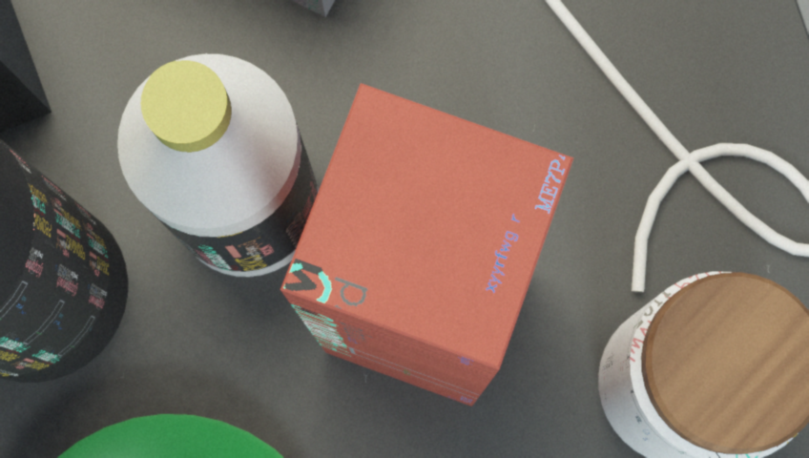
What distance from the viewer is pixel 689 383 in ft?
1.614

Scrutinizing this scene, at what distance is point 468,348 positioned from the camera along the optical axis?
0.405 meters

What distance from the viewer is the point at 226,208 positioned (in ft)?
1.625

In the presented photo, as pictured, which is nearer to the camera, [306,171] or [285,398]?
[306,171]

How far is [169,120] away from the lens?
0.455m

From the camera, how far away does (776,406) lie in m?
0.490

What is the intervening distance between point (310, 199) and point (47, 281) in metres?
0.131

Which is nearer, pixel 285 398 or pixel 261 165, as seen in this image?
pixel 261 165

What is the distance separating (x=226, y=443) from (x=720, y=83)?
0.290 m

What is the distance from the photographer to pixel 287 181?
0.508 m

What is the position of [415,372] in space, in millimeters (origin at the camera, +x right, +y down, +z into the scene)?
(4, 58, 535)

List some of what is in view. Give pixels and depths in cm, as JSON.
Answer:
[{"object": "jar", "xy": [710, 369], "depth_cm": 49.3}]

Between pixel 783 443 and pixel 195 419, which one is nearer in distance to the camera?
pixel 783 443

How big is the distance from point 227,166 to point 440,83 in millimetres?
182

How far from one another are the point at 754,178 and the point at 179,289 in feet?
0.911

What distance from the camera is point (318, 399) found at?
1.999 ft

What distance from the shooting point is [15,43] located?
61.1 centimetres

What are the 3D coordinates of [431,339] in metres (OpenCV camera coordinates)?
(0.008, 0.034, 0.406)
